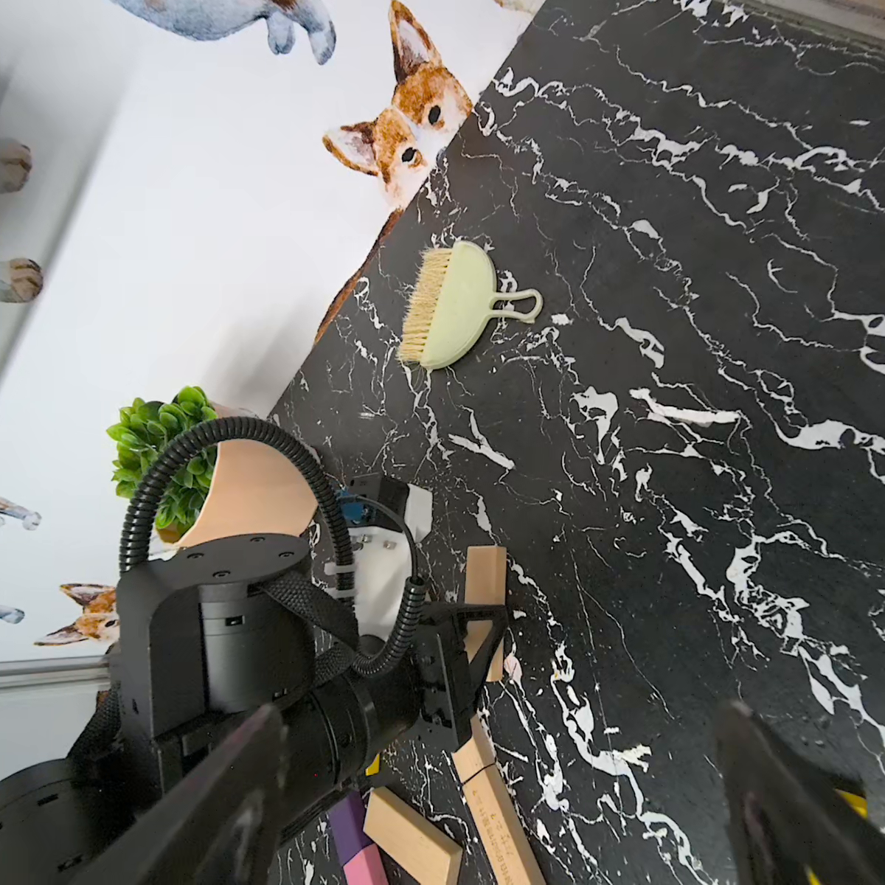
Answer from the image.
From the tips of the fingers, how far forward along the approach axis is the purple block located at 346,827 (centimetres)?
17.3 cm.

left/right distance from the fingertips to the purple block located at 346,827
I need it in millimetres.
Left by 133 mm.

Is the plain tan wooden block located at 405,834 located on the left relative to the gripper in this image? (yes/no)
Yes.

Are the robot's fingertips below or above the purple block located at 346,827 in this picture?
Above.

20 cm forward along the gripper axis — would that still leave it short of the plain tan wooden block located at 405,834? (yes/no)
No.

